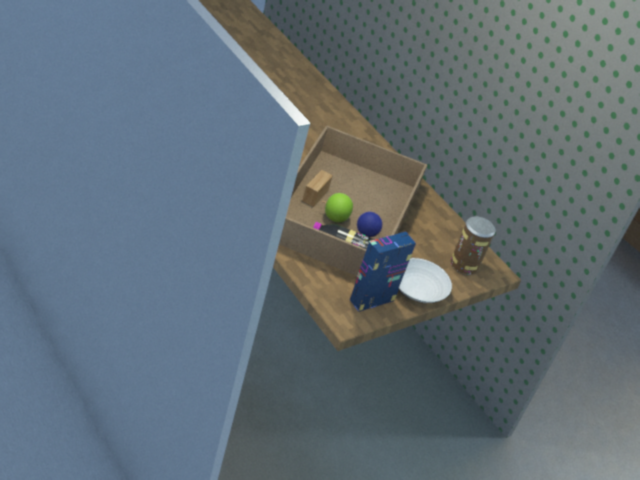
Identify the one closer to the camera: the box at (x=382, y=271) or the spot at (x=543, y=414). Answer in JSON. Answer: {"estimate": "box at (x=382, y=271)"}
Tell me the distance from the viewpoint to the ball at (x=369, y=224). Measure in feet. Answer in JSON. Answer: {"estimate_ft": 7.1}
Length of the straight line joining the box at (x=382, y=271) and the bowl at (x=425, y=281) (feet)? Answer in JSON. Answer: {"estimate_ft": 0.7}
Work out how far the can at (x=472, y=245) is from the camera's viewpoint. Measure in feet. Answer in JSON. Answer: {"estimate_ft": 7.1}
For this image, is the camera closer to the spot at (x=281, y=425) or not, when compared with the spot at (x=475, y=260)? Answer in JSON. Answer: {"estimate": false}
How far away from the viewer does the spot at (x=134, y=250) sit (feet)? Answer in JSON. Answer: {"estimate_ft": 6.9}
